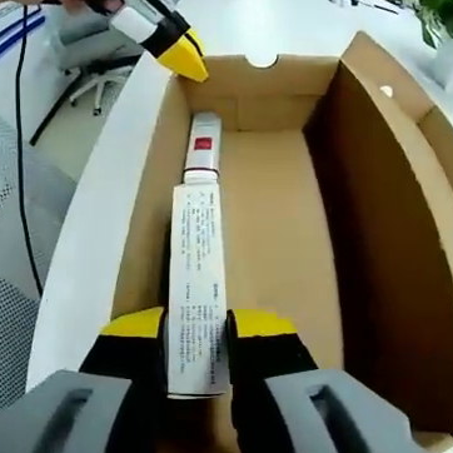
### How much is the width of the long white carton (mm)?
26 millimeters

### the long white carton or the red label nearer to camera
the long white carton

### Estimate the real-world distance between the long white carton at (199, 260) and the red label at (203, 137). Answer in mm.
133 millimeters

